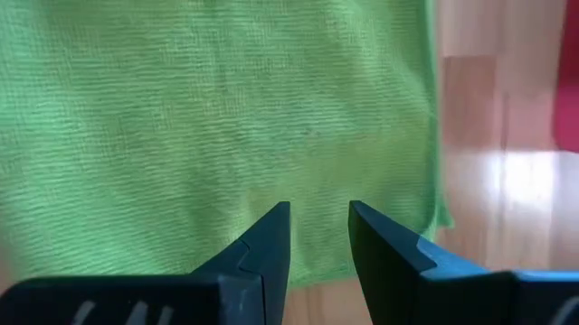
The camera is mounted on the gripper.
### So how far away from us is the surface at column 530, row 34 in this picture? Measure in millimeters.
roughly 176mm

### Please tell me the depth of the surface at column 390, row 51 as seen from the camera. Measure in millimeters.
roughly 150mm

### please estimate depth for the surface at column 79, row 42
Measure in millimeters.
roughly 112mm

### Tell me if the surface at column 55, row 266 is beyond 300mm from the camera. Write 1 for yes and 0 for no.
0

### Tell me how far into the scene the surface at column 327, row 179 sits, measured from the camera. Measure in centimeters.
roughly 14.9cm

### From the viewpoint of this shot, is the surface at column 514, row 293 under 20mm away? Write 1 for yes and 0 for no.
0

